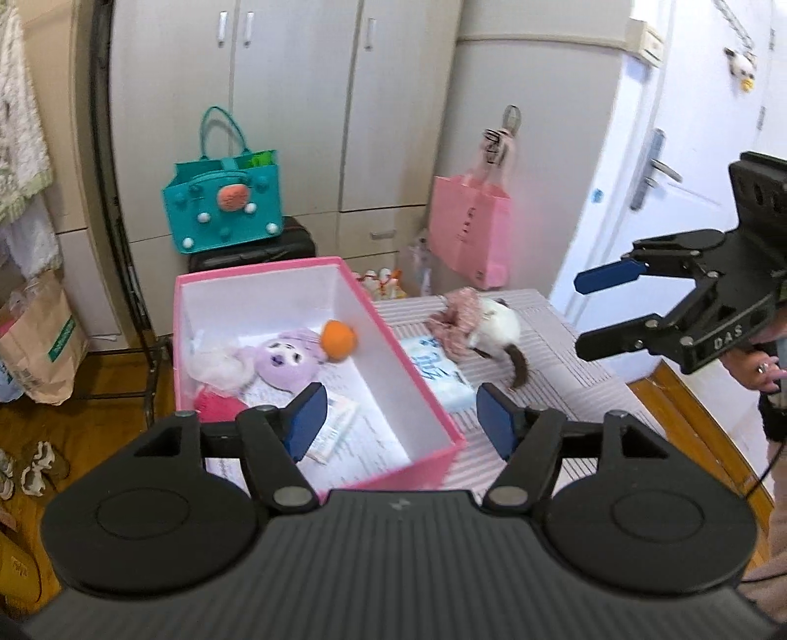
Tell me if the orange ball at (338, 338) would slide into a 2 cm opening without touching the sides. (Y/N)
N
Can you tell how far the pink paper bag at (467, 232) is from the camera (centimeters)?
The pink paper bag at (467, 232) sits about 104.5 cm away.
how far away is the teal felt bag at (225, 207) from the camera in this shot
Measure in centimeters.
Roughly 79.1 cm from the viewpoint.
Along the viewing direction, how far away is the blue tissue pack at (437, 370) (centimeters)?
It's roughly 45.8 cm from the lens.
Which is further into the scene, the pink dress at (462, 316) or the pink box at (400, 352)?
The pink dress.
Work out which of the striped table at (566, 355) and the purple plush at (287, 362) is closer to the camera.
the purple plush
